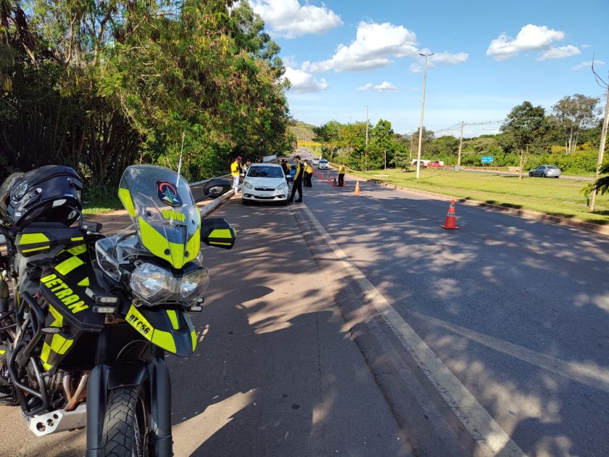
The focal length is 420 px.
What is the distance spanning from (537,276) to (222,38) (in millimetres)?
10362

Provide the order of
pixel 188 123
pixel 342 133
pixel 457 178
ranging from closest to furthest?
pixel 188 123
pixel 457 178
pixel 342 133

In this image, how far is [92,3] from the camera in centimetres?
1047

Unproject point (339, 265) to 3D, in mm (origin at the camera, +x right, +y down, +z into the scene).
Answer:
(609, 634, 7188)

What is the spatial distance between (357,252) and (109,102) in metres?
8.89

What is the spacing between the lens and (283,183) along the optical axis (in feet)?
54.5

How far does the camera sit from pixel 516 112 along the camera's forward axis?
5675cm

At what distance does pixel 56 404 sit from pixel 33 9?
39.8 feet

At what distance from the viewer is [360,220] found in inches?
493

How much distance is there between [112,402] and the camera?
1820mm

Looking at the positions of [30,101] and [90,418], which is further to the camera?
[30,101]

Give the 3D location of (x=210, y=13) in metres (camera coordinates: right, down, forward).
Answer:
(-2.74, -6.28, 12.13)

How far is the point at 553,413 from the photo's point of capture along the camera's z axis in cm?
300

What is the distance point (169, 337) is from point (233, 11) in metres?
18.0

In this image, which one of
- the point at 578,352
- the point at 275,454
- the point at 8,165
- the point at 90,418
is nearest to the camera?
the point at 90,418

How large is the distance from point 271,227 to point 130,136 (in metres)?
9.40

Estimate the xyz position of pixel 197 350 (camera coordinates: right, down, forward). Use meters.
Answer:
(-1.00, 1.14, 3.88)

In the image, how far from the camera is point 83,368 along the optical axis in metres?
2.20

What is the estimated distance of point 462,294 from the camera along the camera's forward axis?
5629 millimetres

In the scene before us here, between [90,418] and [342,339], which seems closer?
[90,418]

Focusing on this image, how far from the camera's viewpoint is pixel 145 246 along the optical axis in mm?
1929

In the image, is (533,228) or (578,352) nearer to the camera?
(578,352)

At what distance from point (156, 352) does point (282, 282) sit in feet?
13.2
